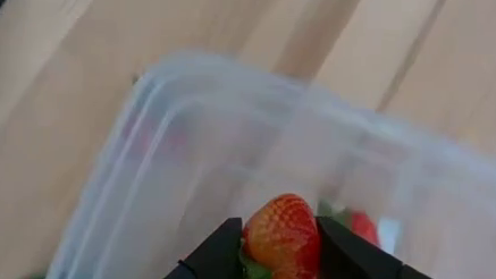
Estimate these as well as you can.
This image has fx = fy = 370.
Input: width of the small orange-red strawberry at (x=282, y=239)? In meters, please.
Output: 0.019 m
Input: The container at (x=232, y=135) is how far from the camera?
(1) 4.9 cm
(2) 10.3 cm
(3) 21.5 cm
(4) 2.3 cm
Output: 3
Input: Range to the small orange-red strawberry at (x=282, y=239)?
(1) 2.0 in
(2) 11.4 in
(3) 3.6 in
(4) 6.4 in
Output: 3
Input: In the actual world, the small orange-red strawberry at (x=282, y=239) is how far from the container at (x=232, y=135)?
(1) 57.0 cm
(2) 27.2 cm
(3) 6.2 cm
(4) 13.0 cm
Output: 4
